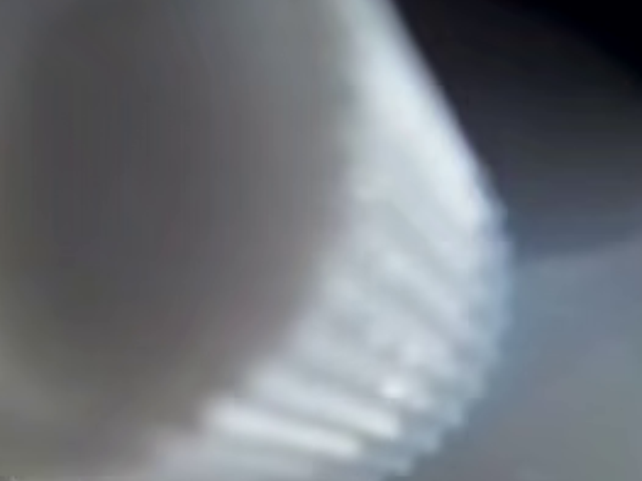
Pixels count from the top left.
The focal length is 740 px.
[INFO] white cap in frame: YES
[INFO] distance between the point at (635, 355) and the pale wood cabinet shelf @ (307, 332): No pale wood cabinet shelf visible
